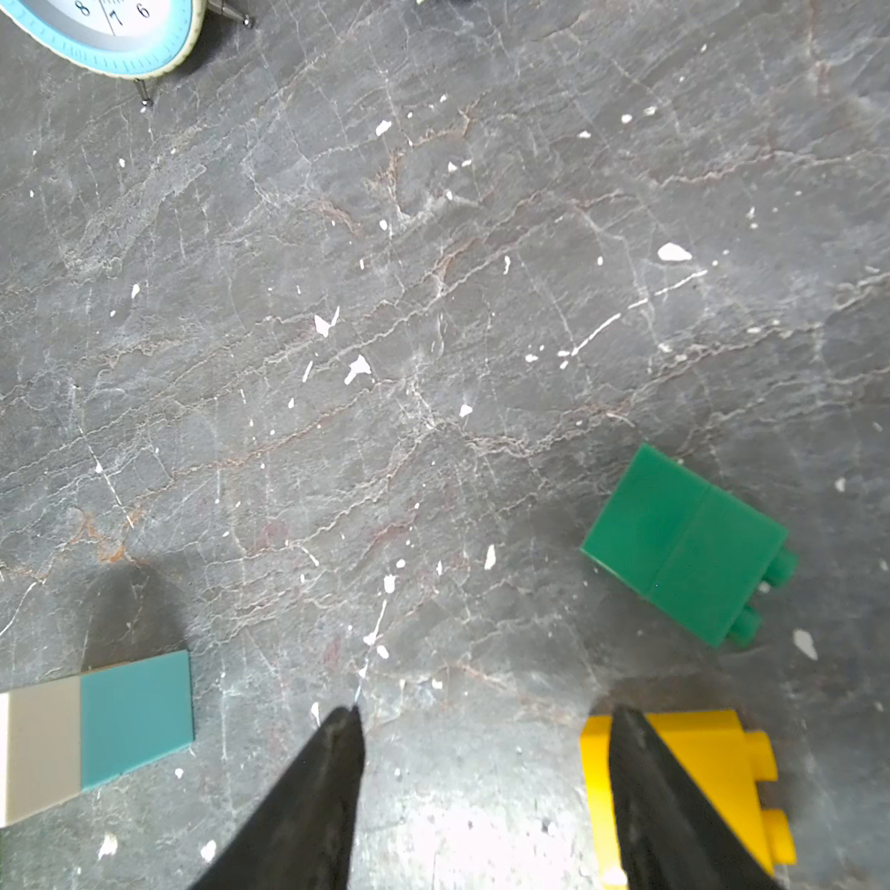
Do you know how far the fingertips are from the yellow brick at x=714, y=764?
57 millimeters, roughly.
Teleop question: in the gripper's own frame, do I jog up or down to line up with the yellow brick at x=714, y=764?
Shift down.
